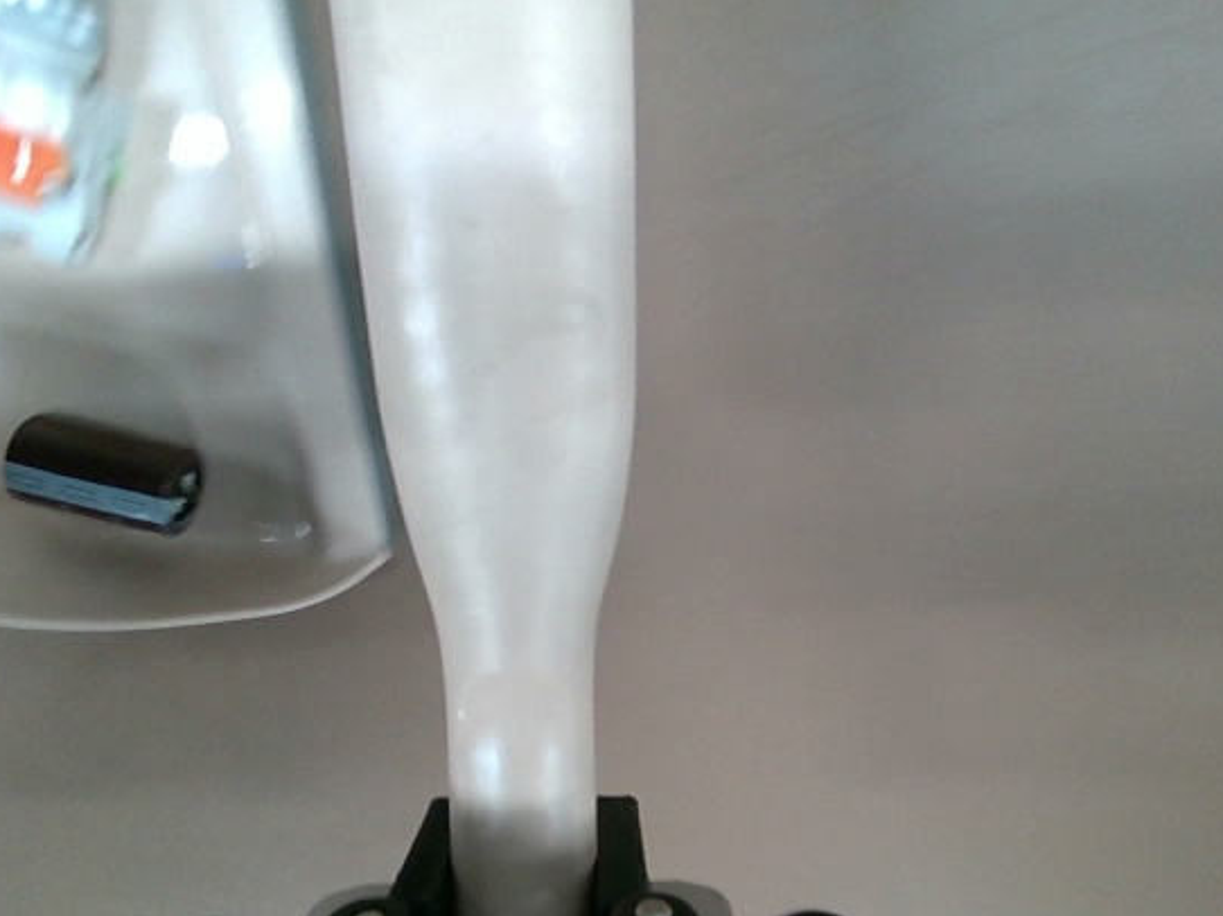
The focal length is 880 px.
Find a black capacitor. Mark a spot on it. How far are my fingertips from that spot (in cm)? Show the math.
Where the fingertips would meet: at (532, 842), depth ≈ 16.4 cm
Black capacitor: at (100, 474), depth ≈ 27.8 cm
Ahead = object depth - fingertip depth = 27.8 - 16.4 = 11.4 cm
Right of the fingertips ≈ -14.6 cm
Down from the fingertips ≈ -7.6 cm
Total distance = √(ahead² + right² + down²) = √(11.4² + (-14.6)² + (-7.6)²) = 20.0 cm
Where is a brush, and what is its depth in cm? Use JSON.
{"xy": [506, 386], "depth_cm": 13.7}
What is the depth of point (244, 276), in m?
0.26
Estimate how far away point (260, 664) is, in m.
0.34
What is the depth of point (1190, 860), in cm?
33.5
